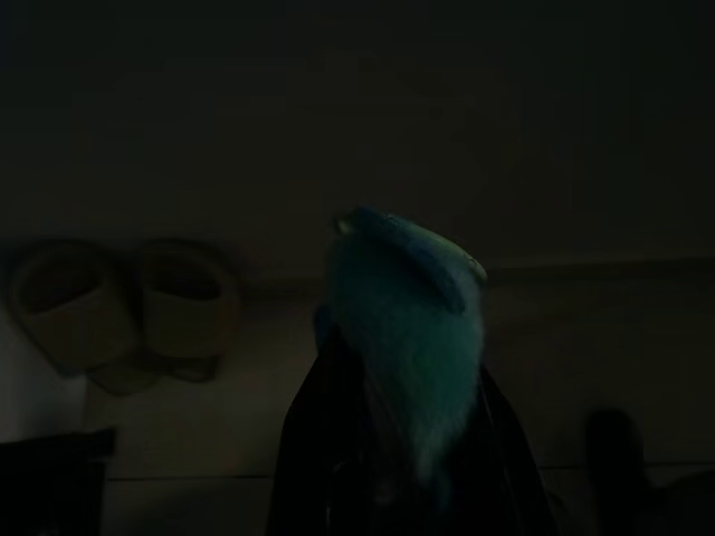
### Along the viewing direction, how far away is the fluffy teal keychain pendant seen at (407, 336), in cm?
about 6.5 centimeters

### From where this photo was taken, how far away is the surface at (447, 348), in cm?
about 6.5 centimeters

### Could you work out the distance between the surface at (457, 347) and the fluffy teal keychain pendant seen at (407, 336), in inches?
about 0.3 inches

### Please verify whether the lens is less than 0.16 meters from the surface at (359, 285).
yes

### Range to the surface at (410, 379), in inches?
about 2.5 inches

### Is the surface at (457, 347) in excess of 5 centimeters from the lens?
yes

